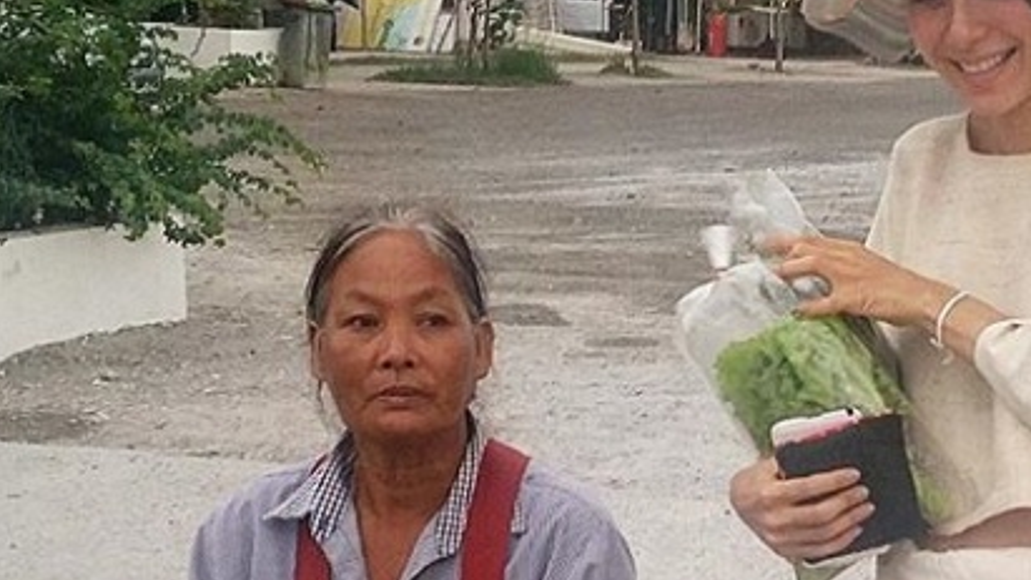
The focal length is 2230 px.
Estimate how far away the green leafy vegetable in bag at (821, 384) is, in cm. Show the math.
Opposite edges: (723, 401), (884, 352)
Physical span ≈ 17.7 cm
Span in pixels = √((884 - 723)² + (401 - 352)²) = 168 px
Depth = focal length × physical span / span in pixels = 2230 × 17.7 / 168 = 234.9 cm
